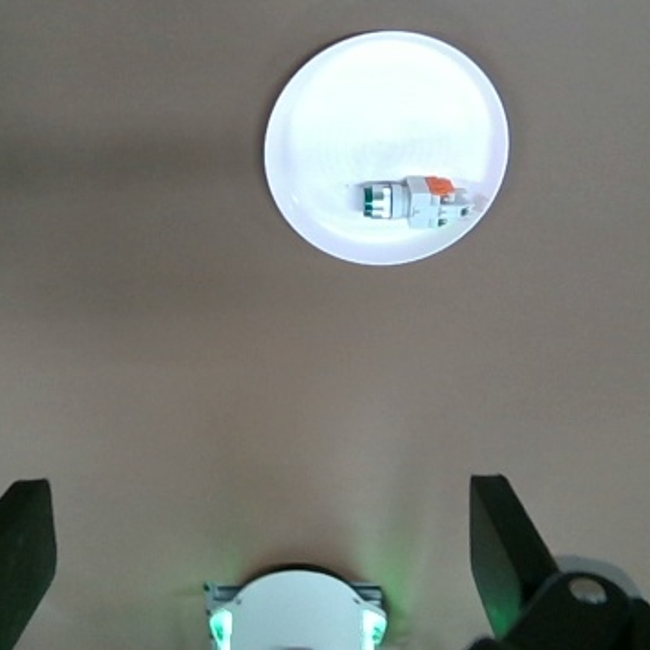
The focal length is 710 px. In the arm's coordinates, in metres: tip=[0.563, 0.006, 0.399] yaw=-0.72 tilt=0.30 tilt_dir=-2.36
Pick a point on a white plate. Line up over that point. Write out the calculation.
White plate: at (387, 106)
Spot straight below the gripper: (298, 98)
Offset right in the picture ≈ 0.067 m
Offset up in the picture ≈ -0.009 m
Picture right, in the arm's axes = (cos(yaw), sin(yaw)) = (cos(-0.72), sin(-0.72)) = (0.752, -0.659)
Picture up, in the arm's axes = (-sin(yaw), cos(yaw)) = (0.659, 0.752)
Move = offset right × picture right + offset up × picture up = 0.067 × (0.752, -0.659) + (-0.009) × (0.659, 0.752) = (0.044, -0.051) m
Target = tip + move = (0.563, 0.006) + (0.044, -0.051) = (0.607, -0.045) m
Length of the move = √(0.044² + (-0.051)²) = 0.067 m
Lined up to begin with (within 0.02 m)? 0.067 ≥ 0.02, so no
